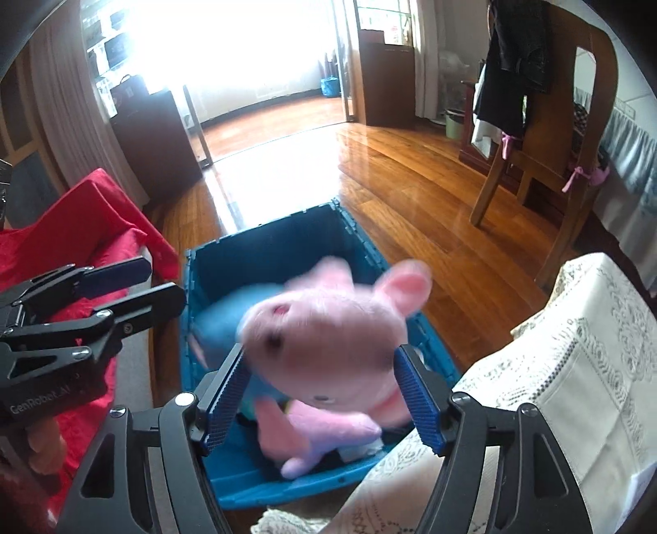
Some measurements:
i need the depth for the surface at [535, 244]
Approx. 0.804 m.
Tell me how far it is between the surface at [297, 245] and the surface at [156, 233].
Approx. 0.552 m.
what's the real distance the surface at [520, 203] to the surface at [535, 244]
Approx. 0.335 m.
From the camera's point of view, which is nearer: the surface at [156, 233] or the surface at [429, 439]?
The surface at [429, 439].
